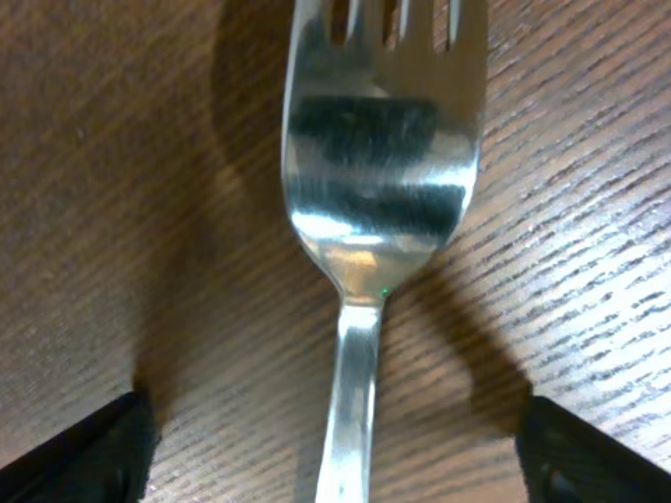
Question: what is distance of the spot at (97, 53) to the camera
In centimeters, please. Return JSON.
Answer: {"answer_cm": 7.1}

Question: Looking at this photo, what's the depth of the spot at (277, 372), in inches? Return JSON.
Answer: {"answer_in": 3.7}

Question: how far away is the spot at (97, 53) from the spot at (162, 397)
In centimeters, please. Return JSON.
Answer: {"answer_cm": 6.7}

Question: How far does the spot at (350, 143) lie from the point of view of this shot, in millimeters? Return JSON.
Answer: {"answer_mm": 69}

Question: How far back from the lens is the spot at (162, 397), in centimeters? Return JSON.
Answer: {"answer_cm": 9.5}

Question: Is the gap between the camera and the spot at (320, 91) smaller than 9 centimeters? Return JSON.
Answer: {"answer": true}

